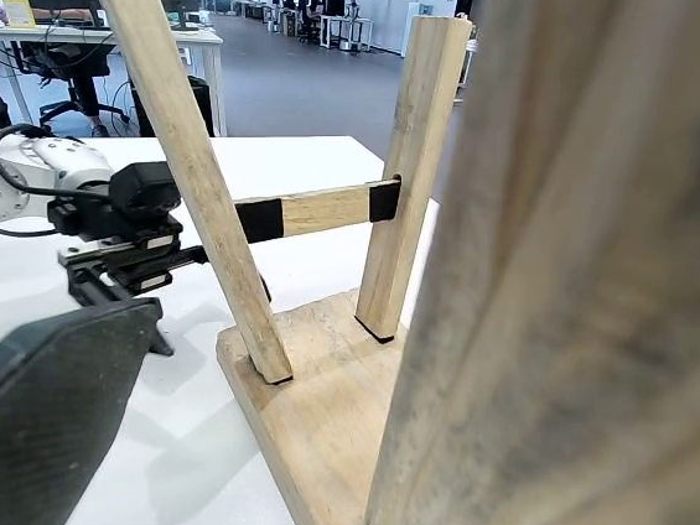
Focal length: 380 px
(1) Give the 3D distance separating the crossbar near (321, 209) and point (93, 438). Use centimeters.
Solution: ~17.9 centimeters.
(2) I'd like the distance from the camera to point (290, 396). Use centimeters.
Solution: ~24.4 centimeters.
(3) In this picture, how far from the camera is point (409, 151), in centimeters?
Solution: ~24.3 centimeters.
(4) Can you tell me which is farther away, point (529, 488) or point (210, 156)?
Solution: Point (210, 156).
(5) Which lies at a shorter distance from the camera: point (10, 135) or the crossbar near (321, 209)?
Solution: The crossbar near (321, 209).
